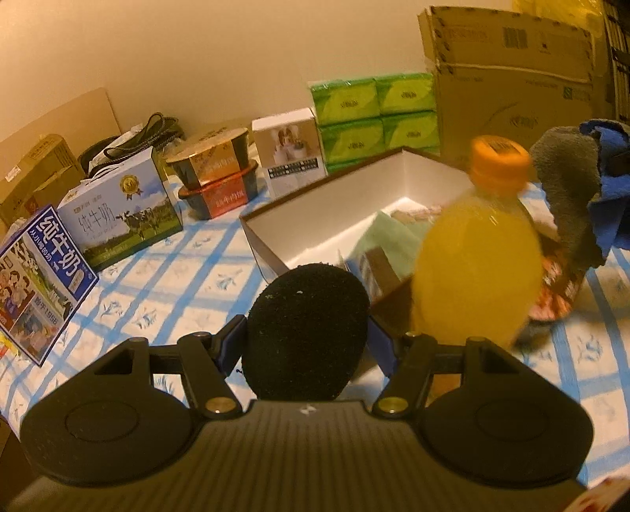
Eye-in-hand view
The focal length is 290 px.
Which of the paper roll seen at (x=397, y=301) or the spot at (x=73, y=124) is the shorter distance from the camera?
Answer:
I'd need a view that shows the paper roll, and this one doesn't.
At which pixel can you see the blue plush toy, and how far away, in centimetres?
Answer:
I don't see a blue plush toy.
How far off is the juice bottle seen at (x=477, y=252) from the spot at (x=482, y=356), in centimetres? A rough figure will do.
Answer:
About 7 centimetres
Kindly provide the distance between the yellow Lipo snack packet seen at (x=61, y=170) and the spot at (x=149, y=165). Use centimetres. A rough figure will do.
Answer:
I can't see the yellow Lipo snack packet here.
